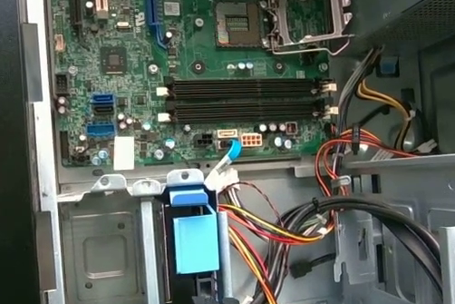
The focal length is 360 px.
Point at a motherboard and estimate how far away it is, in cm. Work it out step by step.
Position in the image: (169, 73)
Edge pixels: (53, 62), (327, 62)
Apparent size = 327 − 53 = 274 px
Real size ≈ 24.1 cm
Distance from the camera = focal length × real size / apparent size = 360 × 24.1 / 274 = 31.7 cm
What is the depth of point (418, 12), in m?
0.254
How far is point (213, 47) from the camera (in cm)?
31.2
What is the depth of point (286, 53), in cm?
32.3
